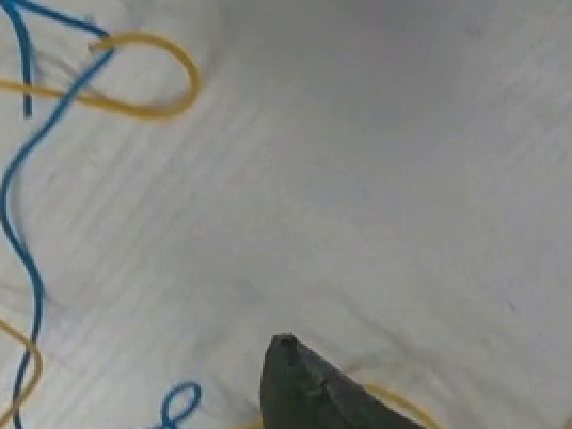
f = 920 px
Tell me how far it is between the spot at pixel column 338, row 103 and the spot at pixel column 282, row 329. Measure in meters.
0.060 m
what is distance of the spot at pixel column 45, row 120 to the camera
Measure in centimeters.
21.5 cm
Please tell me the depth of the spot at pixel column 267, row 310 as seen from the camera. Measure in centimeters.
23.1 cm
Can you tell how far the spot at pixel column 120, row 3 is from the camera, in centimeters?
20.1 cm
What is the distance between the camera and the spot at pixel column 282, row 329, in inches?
9.2 in
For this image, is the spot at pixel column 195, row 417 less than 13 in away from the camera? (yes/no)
Yes
